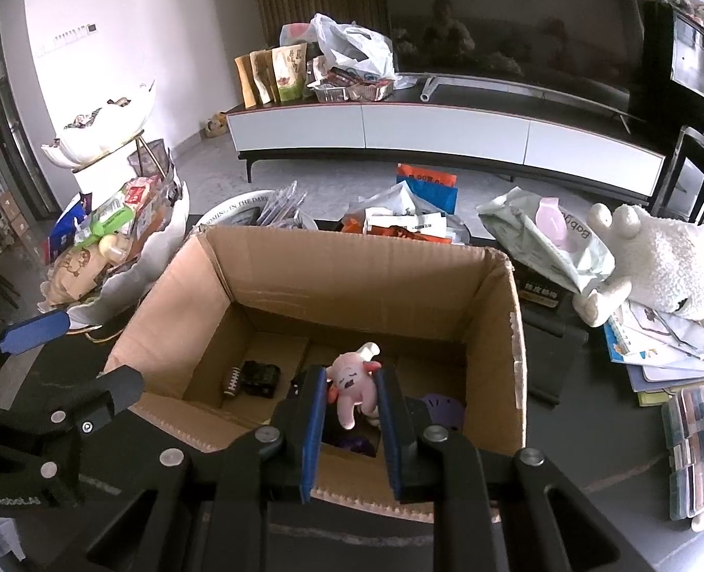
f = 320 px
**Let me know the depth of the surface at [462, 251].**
7.2 in

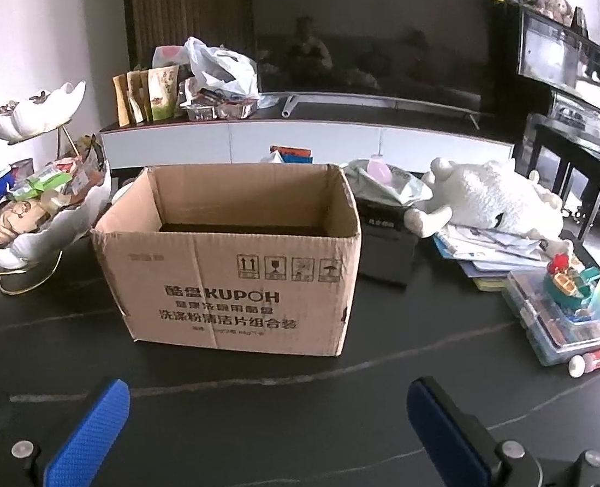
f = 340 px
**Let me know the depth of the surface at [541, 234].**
18.5 in

